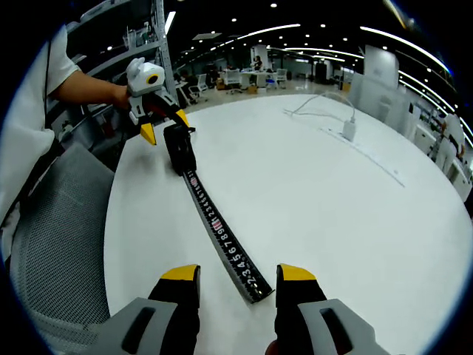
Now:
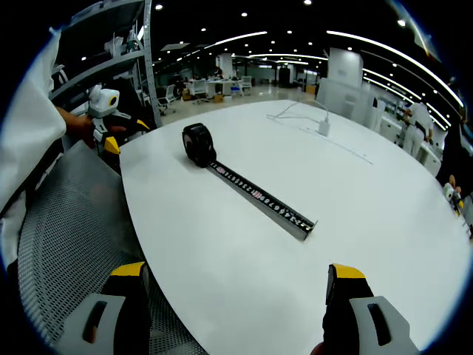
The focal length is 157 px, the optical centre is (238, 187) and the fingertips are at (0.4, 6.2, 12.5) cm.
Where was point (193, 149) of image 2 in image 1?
[172, 152]
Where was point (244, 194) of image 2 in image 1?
[204, 220]
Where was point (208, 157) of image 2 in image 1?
[185, 165]
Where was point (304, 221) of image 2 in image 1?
[260, 280]
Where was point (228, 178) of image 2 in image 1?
[196, 194]
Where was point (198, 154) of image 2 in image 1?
[174, 160]
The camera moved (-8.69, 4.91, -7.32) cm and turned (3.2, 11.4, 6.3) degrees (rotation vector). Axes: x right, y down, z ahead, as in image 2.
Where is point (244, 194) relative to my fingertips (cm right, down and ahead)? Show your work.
Match in image 1: (204, 220)
Lens distortion: small
Without the rotation = (204, 220) rotated by (-3.2, -11.4, -6.3) degrees = (173, 237)
Parallax in x = 173 - 244 = -71 px
Pixels from centre = 173 - 238 = -65 px
Depth = (focal length × move right - pixels from centre × move ahead) / parallax = (157 × (-8.69) - (-65) × (-7.32)) / (-71) = (-1364.33 - 475.8) / (-71) = -1840.13 / (-71) = 25.9 cm
Right of the camera = (x - centre x) × depth / focal length = (244 - 238) × 25.9 / 157 = 1.0 cm
Down from the camera = (y - centre y) × depth / focal length = (194 - 187) × 25.9 / 157 = 1.2 cm
From the fingertips = (right, down, depth) - fingertips = (1.0, 1.2, 25.9) - (0.4, 6.2, 12.5) = (0.6, -5.0, 13.4) cm
Between the fingers? no
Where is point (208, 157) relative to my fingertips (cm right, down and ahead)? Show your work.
Match in image 1: (185, 165)
Lens distortion: small
Without the rotation = (185, 165) rotated by (-3.2, -11.4, -6.3) degrees = (146, 181)
Parallax in x = 146 - 208 = -62 px
Pixels from centre = 146 - 238 = -92 px
Depth = (focal length × move right - pixels from centre × move ahead) / parallax = (157 × (-8.69) - (-92) × (-7.32)) / (-62) = (-1364.33 - 673.44) / (-62) = -2037.77 / (-62) = 32.9 cm
Right of the camera ≈ -6.5 cm
Down from the camera ≈ -6.4 cm
From the fingertips = (right, down, depth) - fingertips = (-6.5, -6.4, 32.9) - (0.4, 6.2, 12.5) = (-6.9, -12.6, 20.4) cm
Between the fingers? no
